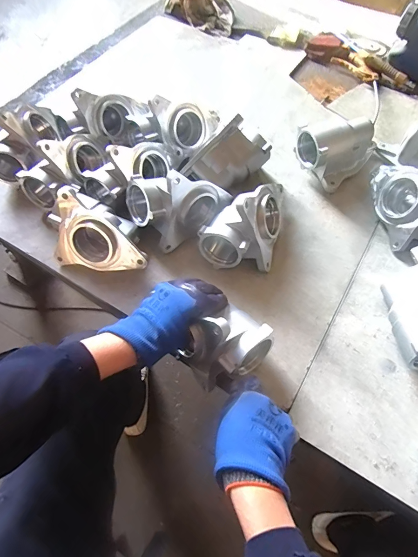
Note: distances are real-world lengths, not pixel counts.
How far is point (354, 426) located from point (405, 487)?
0.281 ft

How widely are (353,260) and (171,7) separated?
896mm

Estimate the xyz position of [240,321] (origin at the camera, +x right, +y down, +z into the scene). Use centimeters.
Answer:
(4.2, 5.8, 46.1)

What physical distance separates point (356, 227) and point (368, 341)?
0.217m

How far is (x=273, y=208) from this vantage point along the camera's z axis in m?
0.575

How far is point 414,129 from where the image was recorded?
2.076ft

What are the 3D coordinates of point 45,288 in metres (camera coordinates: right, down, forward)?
(-0.486, 0.030, 1.024)

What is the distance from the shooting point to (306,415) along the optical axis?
0.471 metres

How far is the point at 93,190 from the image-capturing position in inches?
24.03

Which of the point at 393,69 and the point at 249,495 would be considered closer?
the point at 249,495

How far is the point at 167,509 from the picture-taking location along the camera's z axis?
792 millimetres

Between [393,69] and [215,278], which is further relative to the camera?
[393,69]

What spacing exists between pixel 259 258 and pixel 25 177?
0.419 metres

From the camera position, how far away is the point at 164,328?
418 mm

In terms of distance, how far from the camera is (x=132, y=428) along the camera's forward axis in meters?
0.811

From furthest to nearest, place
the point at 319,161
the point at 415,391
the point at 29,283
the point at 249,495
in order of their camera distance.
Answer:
the point at 29,283, the point at 319,161, the point at 415,391, the point at 249,495

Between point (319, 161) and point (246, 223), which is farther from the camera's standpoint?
point (319, 161)

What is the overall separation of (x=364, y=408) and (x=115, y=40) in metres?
1.022

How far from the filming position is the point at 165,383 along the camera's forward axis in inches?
36.02

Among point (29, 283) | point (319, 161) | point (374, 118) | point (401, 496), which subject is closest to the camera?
point (401, 496)

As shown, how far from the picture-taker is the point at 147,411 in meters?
0.878

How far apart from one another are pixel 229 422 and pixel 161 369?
22.34 inches

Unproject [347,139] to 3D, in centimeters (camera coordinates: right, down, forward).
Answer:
(25.0, -25.1, 62.1)
